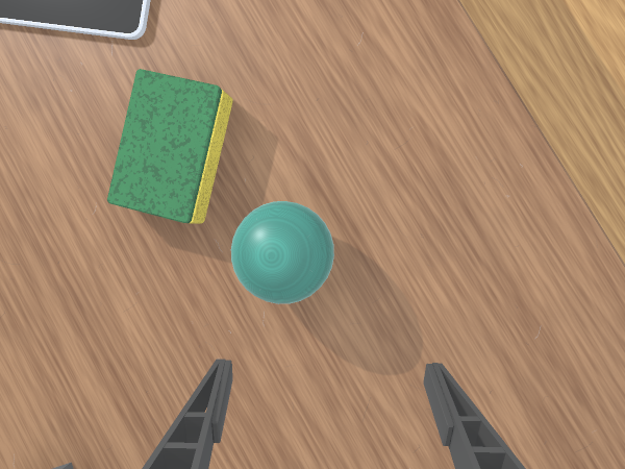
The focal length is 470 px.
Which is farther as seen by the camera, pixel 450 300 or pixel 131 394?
pixel 131 394

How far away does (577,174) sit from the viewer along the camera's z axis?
983 millimetres

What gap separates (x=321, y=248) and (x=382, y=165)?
8.5cm

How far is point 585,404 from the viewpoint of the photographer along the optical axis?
31.2 cm

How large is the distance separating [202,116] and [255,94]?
0.048 meters

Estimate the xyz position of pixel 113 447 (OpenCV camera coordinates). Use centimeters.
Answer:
(-15.3, 16.4, 36.1)

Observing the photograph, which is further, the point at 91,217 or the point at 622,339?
the point at 91,217

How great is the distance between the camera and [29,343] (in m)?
0.369

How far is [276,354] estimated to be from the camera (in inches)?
13.44

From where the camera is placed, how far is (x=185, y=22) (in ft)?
1.139

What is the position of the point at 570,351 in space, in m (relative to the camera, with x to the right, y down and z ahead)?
(0.172, 0.078, 0.313)

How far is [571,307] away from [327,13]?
263 millimetres

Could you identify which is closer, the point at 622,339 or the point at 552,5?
the point at 622,339

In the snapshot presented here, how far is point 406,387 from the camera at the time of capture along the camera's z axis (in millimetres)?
329

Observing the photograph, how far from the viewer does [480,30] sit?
3.300 ft

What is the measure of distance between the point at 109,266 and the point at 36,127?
124mm

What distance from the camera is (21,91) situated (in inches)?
14.45
